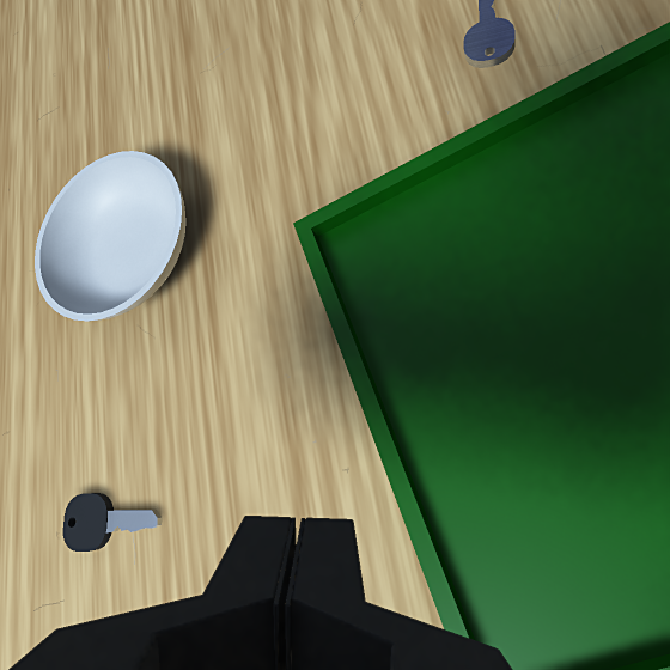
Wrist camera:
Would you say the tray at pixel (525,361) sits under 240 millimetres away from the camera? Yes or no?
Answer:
Yes.
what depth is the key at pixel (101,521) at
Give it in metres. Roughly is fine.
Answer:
Around 0.20 metres.
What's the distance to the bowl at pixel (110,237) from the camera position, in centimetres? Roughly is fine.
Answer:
Around 24 centimetres.
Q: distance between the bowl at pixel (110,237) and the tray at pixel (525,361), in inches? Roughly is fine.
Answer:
Around 8 inches.
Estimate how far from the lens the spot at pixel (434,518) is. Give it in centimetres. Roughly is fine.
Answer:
Around 16 centimetres.
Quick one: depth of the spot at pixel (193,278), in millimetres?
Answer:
Around 219 millimetres.
